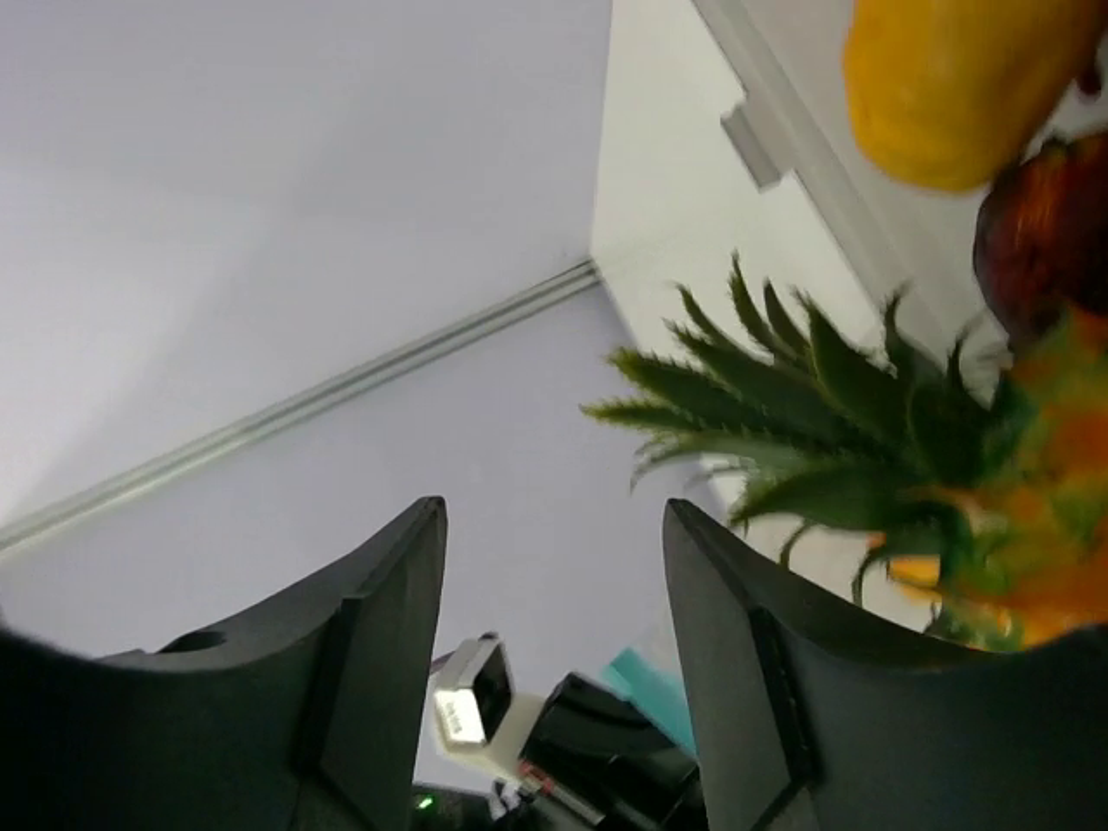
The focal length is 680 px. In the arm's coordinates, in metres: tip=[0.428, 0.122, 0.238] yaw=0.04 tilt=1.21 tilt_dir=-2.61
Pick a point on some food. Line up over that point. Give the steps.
Food: at (956, 82)
Where the gripper would land: (1084, 279)
Offset right in the image ≈ -0.057 m
Offset up in the image ≈ 0.007 m
Image right, in the arm's axes = (cos(yaw), sin(yaw)) = (cos(0.04), sin(0.04)) = (0.999, 0.040)
Image up, in the arm's axes = (-sin(yaw), cos(yaw)) = (-0.040, 0.999)
Move = offset right × image right + offset up × image up = -0.057 × (0.999, 0.040) + 0.007 × (-0.040, 0.999) = (-0.057, 0.005) m
New position = tip + move = (0.428, 0.122) + (-0.057, 0.005) = (0.371, 0.127) m
Length of the move = √((-0.057)² + 0.005²) = 0.057 m
Lined up before the move (within 0.02 m)? 0.057 ≥ 0.02, so no
